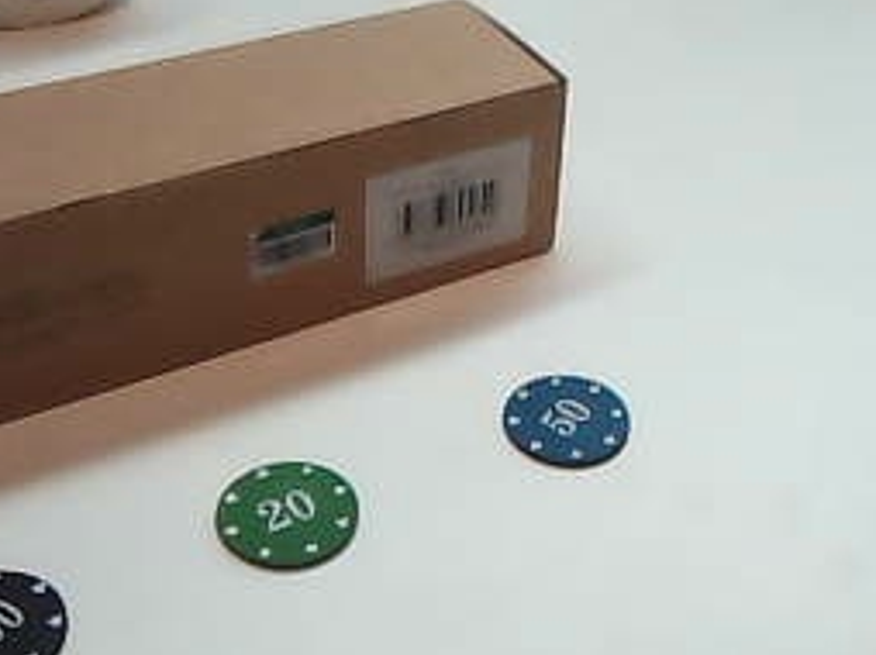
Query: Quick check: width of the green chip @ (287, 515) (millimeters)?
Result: 37 mm
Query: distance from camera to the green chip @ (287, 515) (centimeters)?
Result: 42.8 cm
